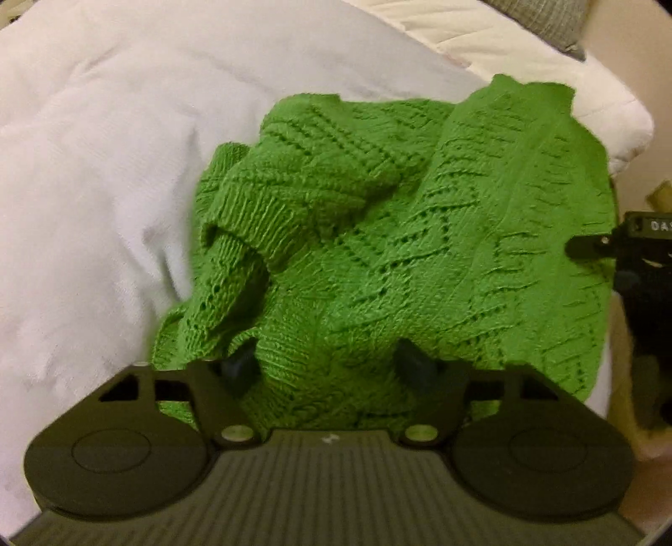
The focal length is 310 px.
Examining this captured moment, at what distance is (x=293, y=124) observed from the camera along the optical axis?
0.160m

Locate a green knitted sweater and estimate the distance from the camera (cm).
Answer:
(399,251), 15.6 cm

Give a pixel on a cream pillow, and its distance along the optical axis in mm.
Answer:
(546, 63), 282 mm

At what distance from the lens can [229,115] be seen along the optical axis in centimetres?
21.1

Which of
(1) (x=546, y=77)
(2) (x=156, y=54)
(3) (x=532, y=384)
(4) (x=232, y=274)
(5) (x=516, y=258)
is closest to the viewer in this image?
(3) (x=532, y=384)

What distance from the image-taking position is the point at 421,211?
163mm

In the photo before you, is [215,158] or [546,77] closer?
[215,158]

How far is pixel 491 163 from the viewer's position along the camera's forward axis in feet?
0.622

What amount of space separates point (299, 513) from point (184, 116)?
9.78 inches

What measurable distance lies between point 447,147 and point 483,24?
0.984 feet

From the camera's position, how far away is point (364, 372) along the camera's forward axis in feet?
0.446

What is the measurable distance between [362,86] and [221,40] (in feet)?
0.490

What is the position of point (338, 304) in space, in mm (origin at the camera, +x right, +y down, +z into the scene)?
(3, 19, 151)

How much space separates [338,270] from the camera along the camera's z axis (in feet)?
0.522

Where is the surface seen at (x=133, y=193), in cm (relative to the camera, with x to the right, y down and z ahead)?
(-13.3, -4.8, 17.4)

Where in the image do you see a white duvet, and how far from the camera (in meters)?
(105, 167), 0.169 meters

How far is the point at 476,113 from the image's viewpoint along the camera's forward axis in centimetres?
22.0

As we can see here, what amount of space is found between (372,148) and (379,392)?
0.439 ft

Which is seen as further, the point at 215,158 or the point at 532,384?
the point at 215,158

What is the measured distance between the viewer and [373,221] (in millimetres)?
172

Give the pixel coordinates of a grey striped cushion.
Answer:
[542,16]
